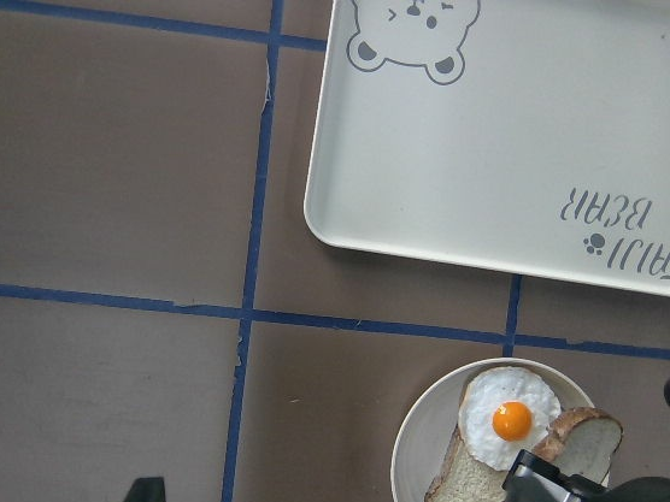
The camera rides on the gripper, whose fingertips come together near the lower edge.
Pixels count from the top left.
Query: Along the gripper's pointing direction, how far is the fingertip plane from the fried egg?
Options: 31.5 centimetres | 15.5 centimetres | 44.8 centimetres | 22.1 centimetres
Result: 31.5 centimetres
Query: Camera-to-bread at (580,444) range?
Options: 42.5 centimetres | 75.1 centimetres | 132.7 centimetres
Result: 42.5 centimetres
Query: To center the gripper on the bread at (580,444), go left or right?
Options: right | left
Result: right
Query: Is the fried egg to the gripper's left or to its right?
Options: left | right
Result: right
